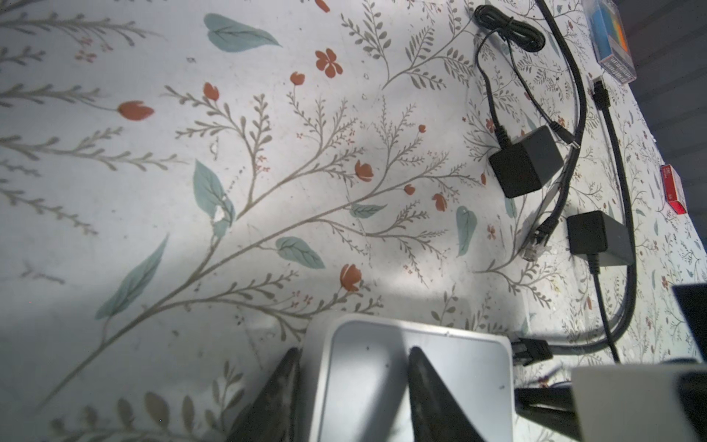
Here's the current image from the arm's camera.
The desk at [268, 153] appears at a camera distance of 11.2 cm.
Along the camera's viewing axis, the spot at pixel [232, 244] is 9.8 cm out.
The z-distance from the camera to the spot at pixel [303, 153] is 12.0 cm.
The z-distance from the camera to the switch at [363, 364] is 9.0 cm.
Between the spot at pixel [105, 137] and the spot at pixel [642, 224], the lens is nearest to the spot at pixel [105, 137].
